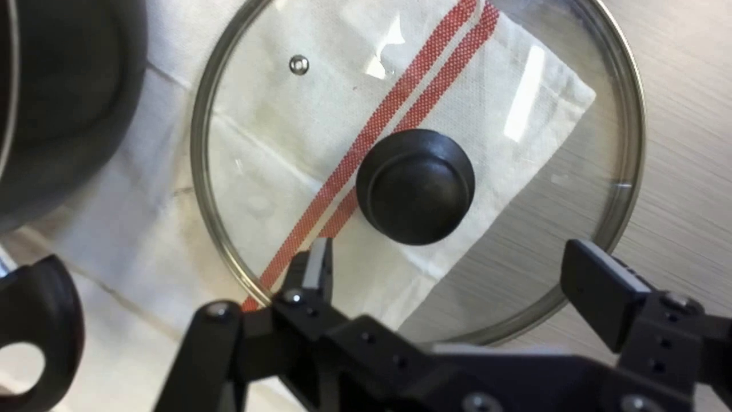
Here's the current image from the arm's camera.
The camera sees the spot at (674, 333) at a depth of 9 centimeters.
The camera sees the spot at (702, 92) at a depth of 22 centimeters.
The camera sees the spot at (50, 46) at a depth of 15 centimeters.
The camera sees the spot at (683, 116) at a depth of 22 centimeters.
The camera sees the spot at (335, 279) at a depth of 26 centimeters.
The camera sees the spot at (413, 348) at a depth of 9 centimeters.
